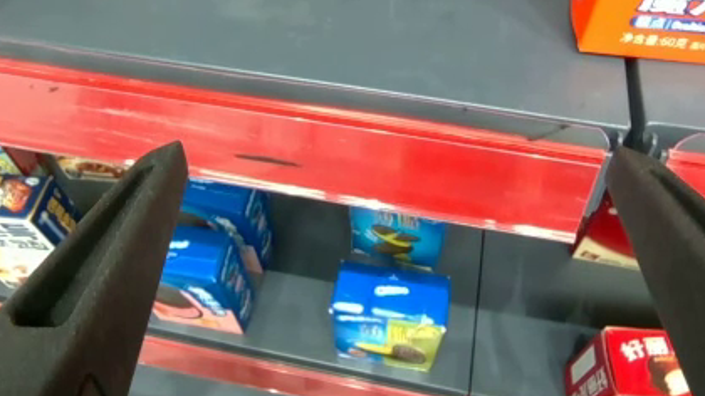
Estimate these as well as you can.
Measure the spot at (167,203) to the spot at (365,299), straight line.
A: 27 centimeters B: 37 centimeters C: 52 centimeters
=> B
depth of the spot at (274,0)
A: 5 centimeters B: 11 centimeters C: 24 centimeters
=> C
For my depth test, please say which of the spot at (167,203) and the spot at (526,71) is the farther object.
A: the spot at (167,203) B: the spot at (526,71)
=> B
